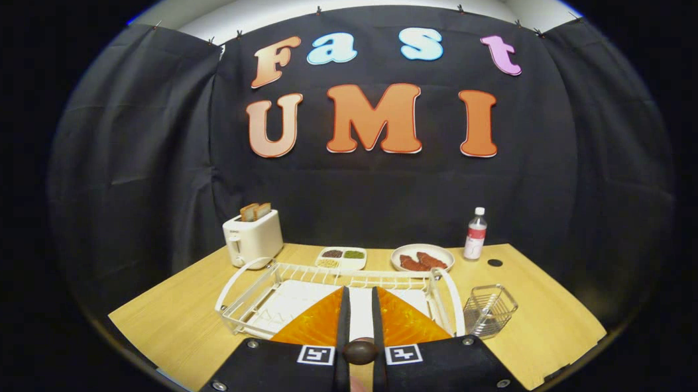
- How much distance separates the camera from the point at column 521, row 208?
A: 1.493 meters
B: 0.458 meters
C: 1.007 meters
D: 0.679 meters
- D: 0.679 meters
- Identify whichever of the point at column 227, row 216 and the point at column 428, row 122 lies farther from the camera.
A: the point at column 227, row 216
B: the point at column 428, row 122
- A: the point at column 227, row 216
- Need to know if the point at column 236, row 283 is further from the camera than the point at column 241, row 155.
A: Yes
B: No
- B: No
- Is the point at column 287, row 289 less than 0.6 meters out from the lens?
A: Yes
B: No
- A: Yes
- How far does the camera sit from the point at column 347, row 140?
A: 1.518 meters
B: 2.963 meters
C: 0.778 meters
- C: 0.778 meters
